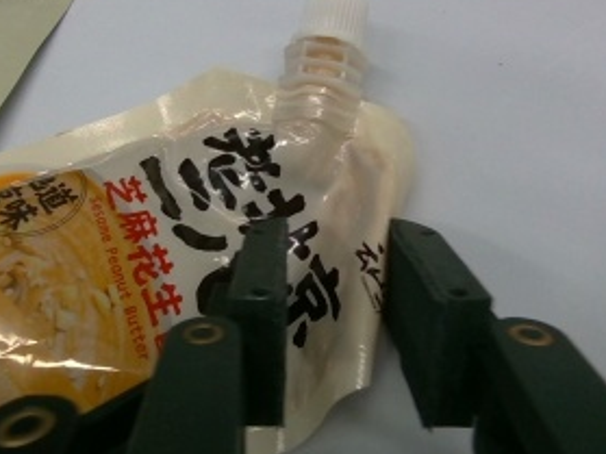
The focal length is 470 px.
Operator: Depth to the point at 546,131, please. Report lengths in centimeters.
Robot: 12.9 centimeters
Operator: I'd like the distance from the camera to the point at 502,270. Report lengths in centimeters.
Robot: 11.3 centimeters
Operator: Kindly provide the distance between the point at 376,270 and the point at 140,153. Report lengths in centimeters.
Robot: 5.5 centimeters
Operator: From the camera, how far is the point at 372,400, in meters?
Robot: 0.101 meters
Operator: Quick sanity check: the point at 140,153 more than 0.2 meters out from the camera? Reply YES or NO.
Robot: NO
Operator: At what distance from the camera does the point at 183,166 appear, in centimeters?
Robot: 9.8 centimeters
